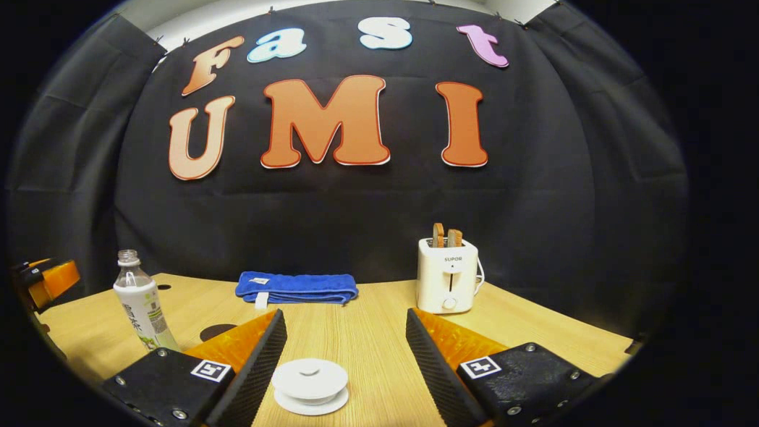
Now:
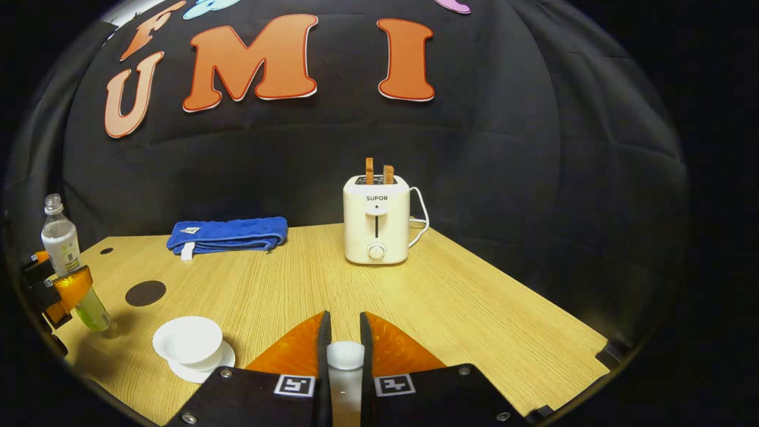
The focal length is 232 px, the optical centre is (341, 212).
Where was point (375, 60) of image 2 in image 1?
[436, 125]
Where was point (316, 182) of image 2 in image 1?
[384, 243]
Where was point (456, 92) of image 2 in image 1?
[504, 154]
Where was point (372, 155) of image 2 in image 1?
[439, 220]
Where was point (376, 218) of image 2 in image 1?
[451, 275]
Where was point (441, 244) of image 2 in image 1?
[497, 294]
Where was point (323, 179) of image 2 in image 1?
[390, 241]
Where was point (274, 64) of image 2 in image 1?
[350, 129]
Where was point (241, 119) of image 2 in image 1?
[318, 180]
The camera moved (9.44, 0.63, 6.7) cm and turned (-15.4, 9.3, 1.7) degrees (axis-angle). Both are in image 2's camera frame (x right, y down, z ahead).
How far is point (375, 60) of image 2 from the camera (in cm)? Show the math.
In image 1: (436, 125)
Lens distortion: too large to triangulate
Depth: about 50.1 cm
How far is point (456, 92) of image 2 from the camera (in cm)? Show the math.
In image 1: (504, 154)
Lens distortion: too large to triangulate
Depth: about 55.1 cm
